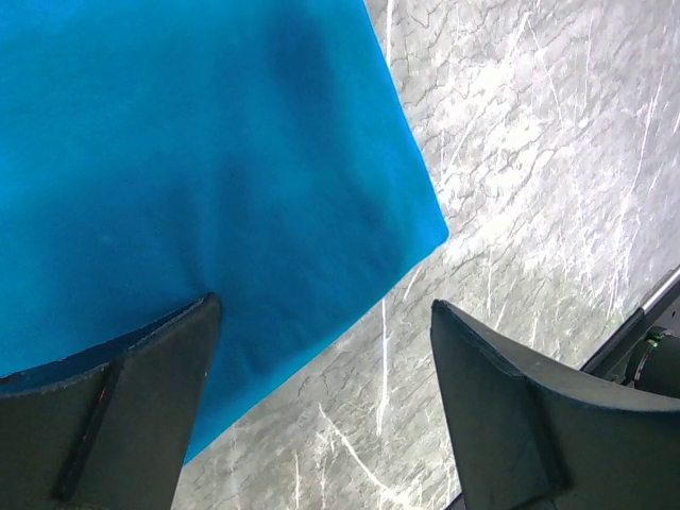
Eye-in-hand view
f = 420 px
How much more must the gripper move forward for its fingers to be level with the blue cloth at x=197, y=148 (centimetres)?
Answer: Around 2.9 centimetres
